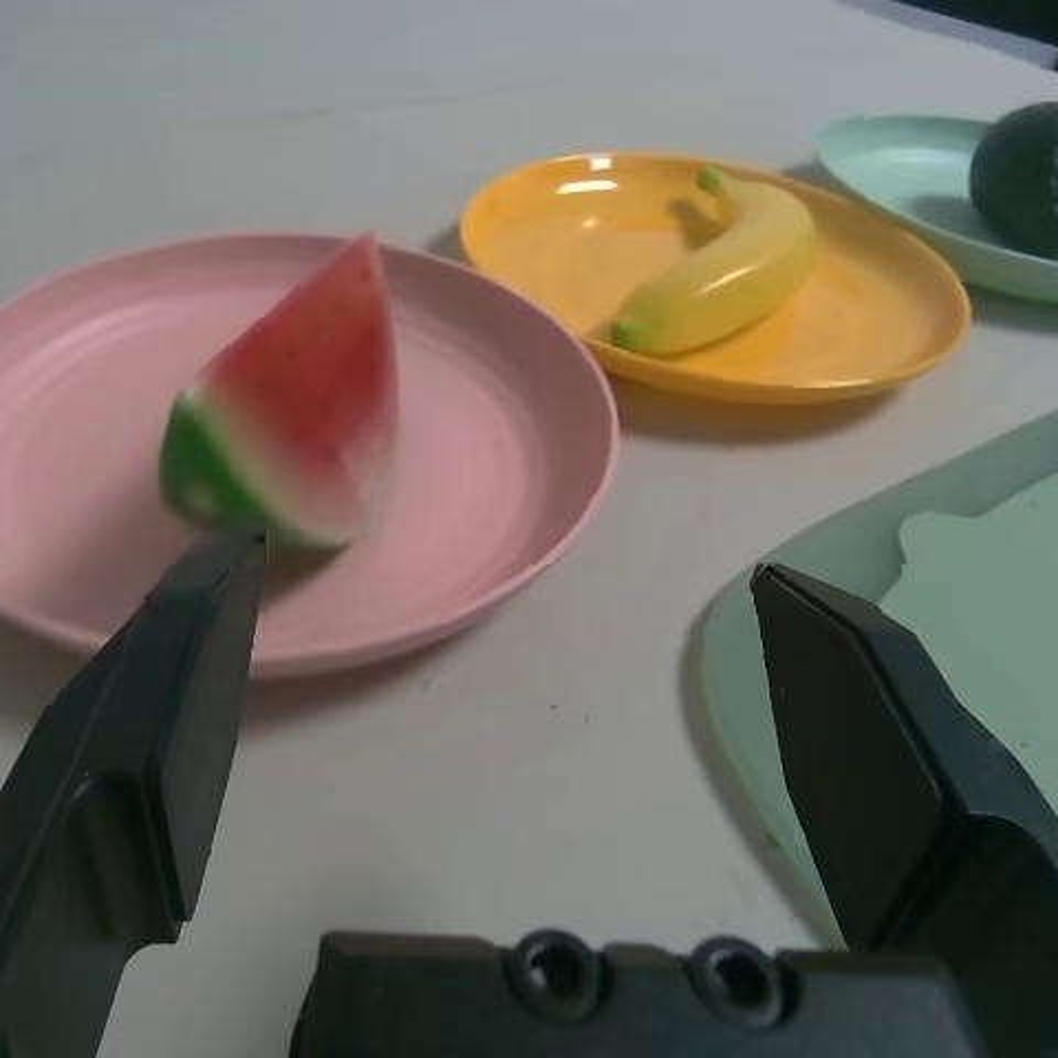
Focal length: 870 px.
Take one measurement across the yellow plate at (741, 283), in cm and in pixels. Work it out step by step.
True span ≈ 18.5 cm
Opposite edges: (462, 234), (967, 323)
Span in pixels = √((967 − 462)² + (323 − 234)²) = 513 px
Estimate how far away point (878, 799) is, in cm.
9.1
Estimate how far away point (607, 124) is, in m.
0.46
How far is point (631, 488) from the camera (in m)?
0.26
